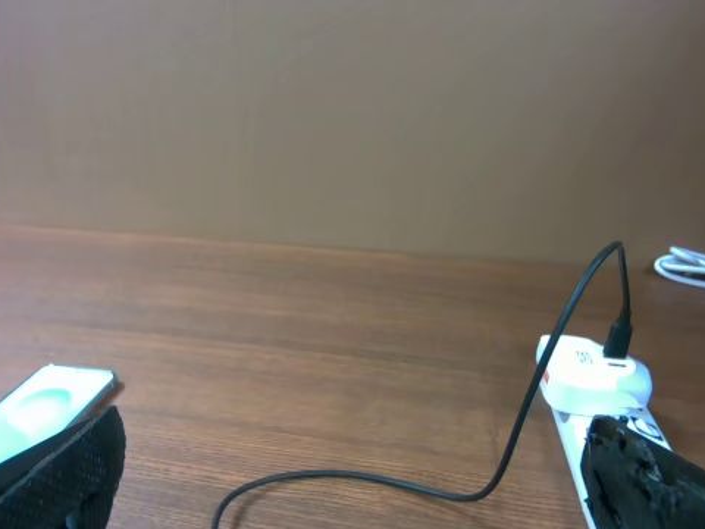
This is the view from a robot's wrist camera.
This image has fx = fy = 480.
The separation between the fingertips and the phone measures 35.9 cm.
